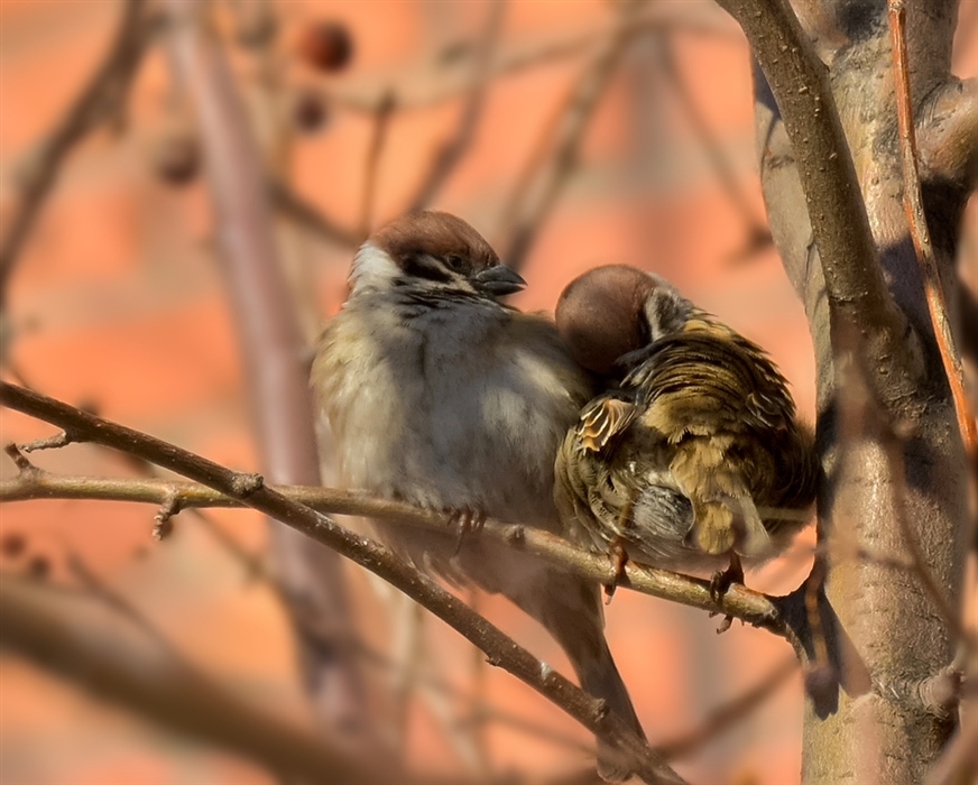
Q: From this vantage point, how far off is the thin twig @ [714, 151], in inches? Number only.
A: 23.7
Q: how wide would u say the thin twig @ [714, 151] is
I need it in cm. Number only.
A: 0.4
